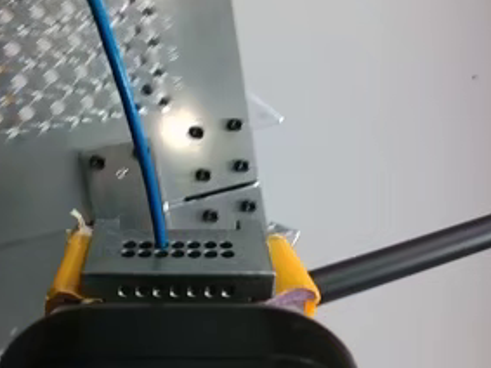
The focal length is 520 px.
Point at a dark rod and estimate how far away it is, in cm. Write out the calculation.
Location: (427, 252)
Endpoints: (423, 236), (432, 268)
Size in pixels = sqrt((432 - 423)^2 + (268 - 236)^2) = 33 px
Actual size: about 2.8 cm
Depth = focal length * actual size / size in pixels = 520 * 2.8 / 33 = 44.1 cm
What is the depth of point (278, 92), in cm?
41.2
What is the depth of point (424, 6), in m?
0.440
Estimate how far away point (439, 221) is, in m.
0.475
